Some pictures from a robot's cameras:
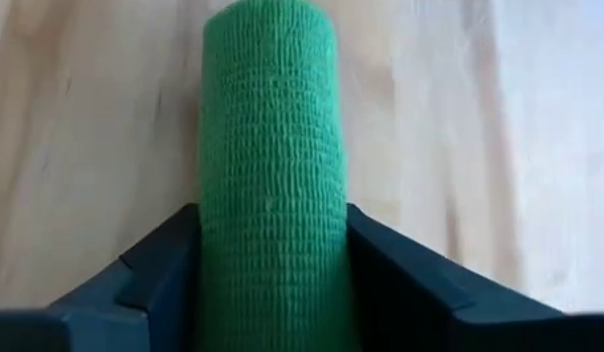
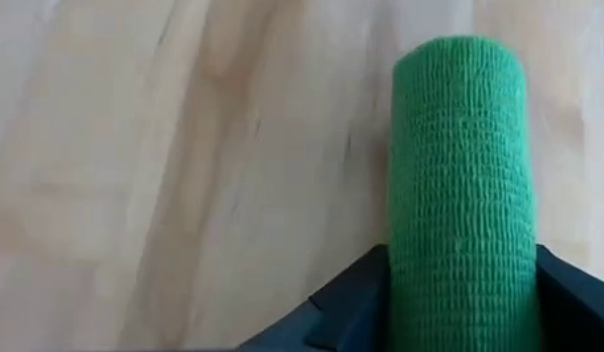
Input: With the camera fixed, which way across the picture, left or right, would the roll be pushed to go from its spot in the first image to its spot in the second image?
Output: right
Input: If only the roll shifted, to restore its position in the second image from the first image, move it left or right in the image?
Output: right
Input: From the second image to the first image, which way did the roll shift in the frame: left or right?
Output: left
